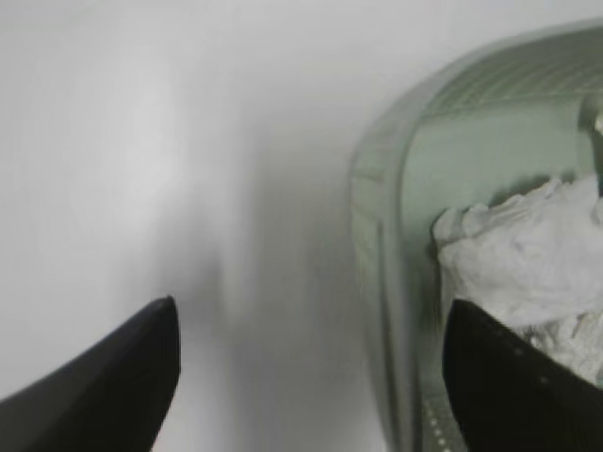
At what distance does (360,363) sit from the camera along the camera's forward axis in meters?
0.207

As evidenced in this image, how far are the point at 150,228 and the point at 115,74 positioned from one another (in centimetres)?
6.0

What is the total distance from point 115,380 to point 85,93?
127 mm

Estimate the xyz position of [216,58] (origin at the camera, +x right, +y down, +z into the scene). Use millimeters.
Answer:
(-33, -59, 182)

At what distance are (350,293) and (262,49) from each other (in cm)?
10.8

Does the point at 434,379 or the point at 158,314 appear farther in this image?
the point at 434,379

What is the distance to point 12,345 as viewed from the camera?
18.4 cm

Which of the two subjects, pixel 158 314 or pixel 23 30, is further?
pixel 23 30

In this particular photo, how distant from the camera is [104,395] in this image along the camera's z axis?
80 mm

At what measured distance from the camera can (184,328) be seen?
194mm

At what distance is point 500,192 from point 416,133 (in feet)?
0.159

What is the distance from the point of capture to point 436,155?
0.202 meters

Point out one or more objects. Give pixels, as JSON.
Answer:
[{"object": "waste paper", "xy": [517, 254]}]

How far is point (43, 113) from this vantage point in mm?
174

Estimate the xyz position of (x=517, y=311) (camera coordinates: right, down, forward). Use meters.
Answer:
(0.092, 0.043, 0.198)

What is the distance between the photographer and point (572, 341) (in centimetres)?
20.7

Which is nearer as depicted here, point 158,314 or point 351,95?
point 158,314

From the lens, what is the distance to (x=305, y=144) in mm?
192
